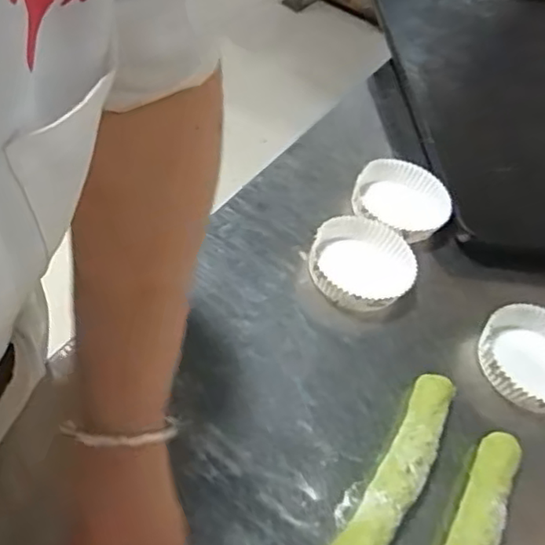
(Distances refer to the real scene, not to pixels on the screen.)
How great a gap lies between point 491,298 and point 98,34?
70.6 cm

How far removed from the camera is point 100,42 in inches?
8.21

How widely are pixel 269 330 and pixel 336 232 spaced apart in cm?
14.7

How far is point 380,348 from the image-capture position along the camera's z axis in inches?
24.31

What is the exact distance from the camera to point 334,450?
534mm

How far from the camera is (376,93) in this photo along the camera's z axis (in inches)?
34.84

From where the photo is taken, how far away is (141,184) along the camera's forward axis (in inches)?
13.88

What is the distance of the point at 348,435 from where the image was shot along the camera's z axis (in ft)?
1.789

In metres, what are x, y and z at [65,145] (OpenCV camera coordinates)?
(-0.071, -0.044, 0.207)

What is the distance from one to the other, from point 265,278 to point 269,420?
5.84 inches

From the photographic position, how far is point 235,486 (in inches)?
19.16

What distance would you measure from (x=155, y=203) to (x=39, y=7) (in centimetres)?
17.4

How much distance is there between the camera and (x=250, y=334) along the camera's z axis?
58.3 cm

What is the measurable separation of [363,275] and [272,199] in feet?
0.408

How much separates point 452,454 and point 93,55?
1.518 feet

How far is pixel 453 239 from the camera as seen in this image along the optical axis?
0.723 meters

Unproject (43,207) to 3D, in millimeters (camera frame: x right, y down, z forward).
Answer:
(-82, -23, 213)

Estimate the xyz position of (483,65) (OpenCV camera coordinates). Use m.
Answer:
(0.299, -0.309, 1.023)
